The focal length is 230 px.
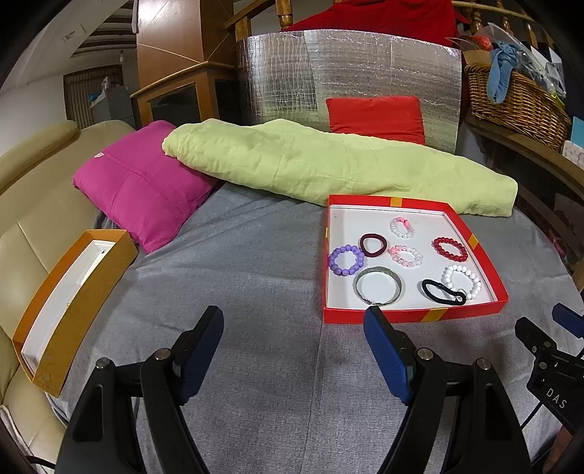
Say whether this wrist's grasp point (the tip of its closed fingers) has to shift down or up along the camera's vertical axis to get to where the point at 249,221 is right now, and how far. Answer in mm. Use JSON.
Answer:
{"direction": "up", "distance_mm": 90}

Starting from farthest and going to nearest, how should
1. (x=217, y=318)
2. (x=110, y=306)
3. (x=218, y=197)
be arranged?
(x=218, y=197) → (x=110, y=306) → (x=217, y=318)

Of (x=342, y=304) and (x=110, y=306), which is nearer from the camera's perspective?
(x=342, y=304)

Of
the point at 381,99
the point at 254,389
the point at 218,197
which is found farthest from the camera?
the point at 381,99

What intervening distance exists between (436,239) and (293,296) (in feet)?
0.859

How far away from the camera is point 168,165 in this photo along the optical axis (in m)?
0.439

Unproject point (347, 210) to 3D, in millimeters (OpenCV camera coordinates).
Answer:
(111, -79, 428)

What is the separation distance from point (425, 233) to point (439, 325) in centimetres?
18.9

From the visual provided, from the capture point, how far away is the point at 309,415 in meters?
0.166

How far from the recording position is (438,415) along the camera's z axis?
4.0 centimetres

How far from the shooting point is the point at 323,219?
0.420m

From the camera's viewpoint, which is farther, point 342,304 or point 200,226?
point 200,226

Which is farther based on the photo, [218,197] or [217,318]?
[218,197]

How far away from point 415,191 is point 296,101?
73.2cm

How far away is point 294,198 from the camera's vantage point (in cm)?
48.1

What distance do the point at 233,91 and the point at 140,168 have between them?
69.9 centimetres

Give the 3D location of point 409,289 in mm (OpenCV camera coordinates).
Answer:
(157, 53, 266)

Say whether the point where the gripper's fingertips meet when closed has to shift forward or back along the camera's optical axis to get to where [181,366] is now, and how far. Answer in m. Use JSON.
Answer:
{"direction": "back", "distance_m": 0.069}

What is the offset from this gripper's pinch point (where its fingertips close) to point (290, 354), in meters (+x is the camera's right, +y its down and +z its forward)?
(-0.001, 0.077, 0.090)

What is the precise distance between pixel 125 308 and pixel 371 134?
3.145ft

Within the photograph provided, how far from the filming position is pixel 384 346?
0.273 feet

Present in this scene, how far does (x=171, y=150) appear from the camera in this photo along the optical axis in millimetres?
430

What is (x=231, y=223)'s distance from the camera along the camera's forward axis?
421mm

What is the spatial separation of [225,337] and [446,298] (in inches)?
11.27

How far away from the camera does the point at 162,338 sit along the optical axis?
0.239 m

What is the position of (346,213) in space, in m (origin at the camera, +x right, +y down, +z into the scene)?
(0.107, -0.071, 0.419)

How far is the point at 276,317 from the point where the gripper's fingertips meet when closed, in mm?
139
